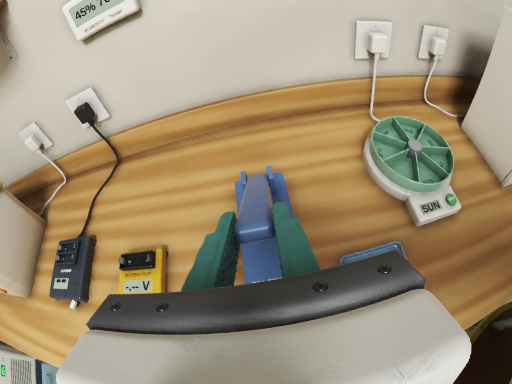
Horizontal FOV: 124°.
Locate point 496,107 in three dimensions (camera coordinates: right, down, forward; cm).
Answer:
(47.8, -16.8, 27.3)

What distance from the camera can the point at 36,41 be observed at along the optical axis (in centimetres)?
24.4

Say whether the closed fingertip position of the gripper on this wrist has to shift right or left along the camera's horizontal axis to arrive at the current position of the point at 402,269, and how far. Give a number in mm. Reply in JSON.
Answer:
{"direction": "right", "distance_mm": 44}

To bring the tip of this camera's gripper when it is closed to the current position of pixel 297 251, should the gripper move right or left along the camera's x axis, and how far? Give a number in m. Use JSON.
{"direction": "right", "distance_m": 0.019}

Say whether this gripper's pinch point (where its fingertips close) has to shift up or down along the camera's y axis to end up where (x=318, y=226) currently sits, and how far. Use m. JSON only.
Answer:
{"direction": "down", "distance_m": 0.029}

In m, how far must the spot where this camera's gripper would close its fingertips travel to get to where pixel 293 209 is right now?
0.195

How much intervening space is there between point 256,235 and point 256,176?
0.607 feet

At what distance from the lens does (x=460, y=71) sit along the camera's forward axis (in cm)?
40.7

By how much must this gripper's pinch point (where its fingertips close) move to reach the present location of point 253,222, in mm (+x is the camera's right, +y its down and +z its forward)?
(-2, -2, -27)

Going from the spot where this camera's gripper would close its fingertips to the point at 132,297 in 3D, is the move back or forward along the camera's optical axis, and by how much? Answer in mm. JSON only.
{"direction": "back", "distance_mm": 111}

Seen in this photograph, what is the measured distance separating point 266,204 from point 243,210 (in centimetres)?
2.0

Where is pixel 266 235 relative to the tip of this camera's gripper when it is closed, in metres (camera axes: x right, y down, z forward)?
(0.007, 0.006, -0.030)

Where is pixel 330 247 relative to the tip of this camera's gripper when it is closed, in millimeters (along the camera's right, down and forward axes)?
(108, 57, 140)

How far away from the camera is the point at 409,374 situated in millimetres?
29

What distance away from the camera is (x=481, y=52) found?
1.137 feet

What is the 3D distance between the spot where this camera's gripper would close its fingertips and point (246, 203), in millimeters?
27

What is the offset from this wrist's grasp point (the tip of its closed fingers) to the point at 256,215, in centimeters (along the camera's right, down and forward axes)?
(0.0, -0.6, -1.4)

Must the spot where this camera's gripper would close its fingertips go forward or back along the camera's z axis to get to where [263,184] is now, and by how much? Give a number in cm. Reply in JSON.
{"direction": "forward", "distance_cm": 8.6}

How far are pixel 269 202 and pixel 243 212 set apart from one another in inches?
1.16

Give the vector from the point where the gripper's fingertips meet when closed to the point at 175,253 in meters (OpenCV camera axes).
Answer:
(-0.130, 0.077, 0.175)
